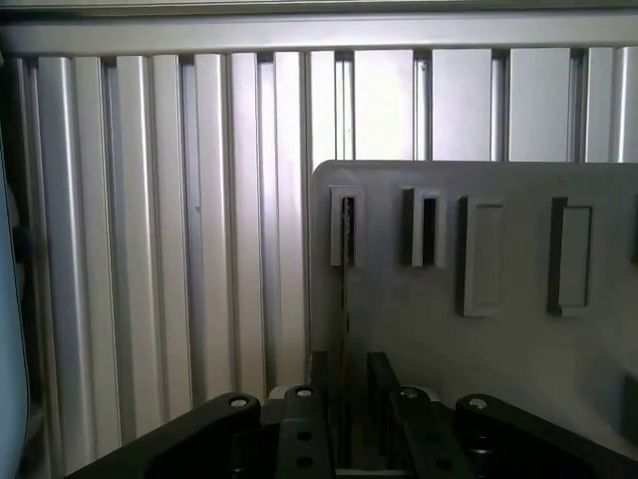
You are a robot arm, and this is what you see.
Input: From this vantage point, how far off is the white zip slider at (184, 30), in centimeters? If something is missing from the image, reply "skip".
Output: skip
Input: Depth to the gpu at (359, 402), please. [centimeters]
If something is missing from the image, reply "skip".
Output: skip
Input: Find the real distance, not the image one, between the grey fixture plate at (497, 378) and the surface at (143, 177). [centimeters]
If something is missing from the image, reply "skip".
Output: 21.2
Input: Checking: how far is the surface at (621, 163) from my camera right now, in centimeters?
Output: 19.3
